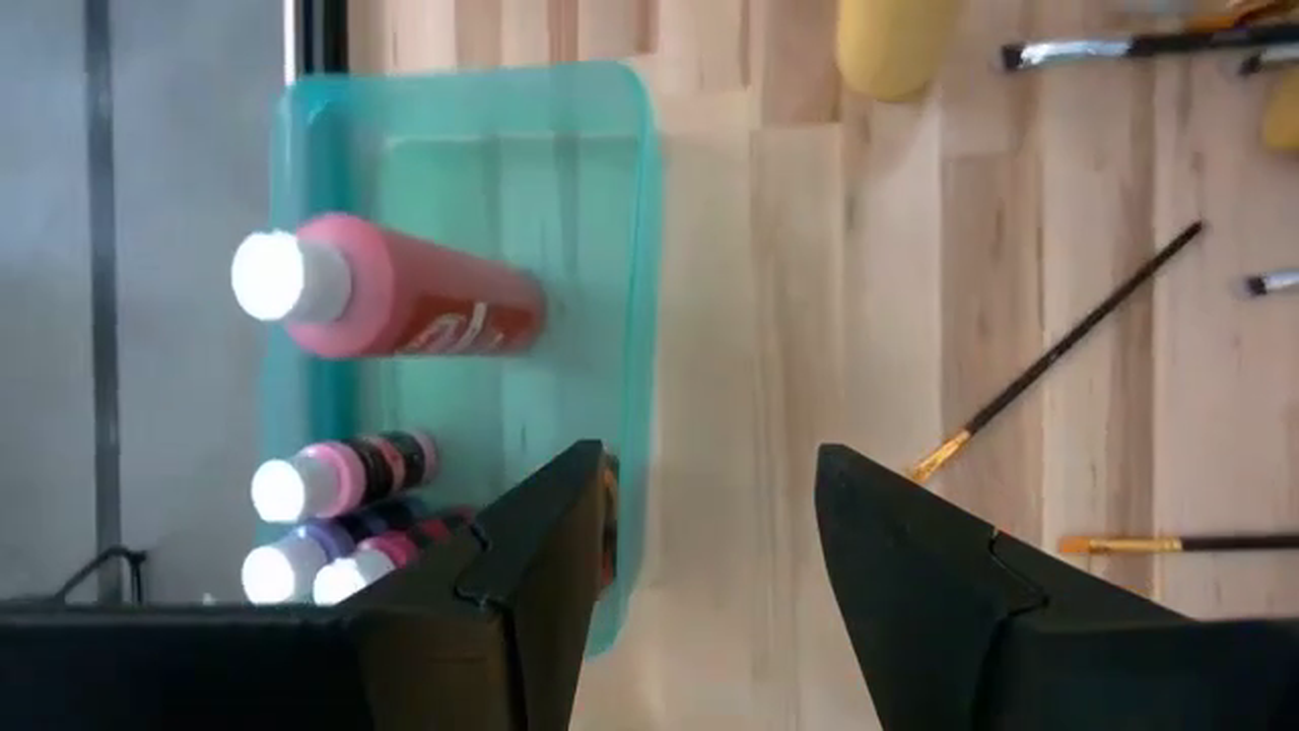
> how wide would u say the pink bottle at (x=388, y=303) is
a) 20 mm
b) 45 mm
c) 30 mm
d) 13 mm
b
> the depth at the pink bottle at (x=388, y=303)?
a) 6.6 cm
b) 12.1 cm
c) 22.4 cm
c
